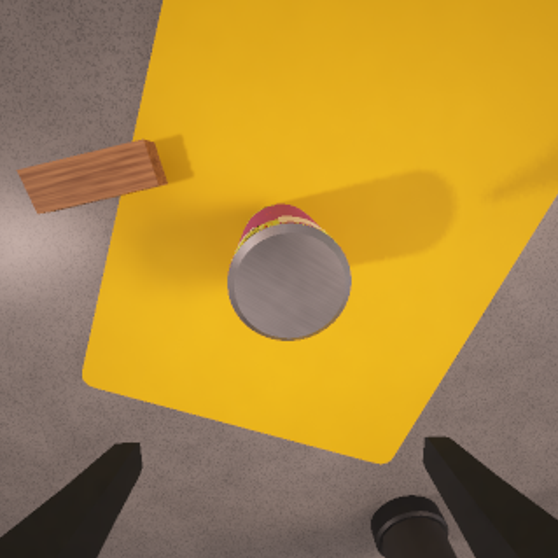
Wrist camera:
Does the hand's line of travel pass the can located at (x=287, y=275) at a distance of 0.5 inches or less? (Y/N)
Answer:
N
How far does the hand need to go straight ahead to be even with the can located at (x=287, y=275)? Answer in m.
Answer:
0.095 meters
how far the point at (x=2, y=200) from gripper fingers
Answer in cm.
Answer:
31.5 centimeters
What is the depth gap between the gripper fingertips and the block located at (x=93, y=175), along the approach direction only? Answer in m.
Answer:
0.179 meters
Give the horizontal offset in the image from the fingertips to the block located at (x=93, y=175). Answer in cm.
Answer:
left by 13.6 centimeters
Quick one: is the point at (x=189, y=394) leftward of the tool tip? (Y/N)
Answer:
Y
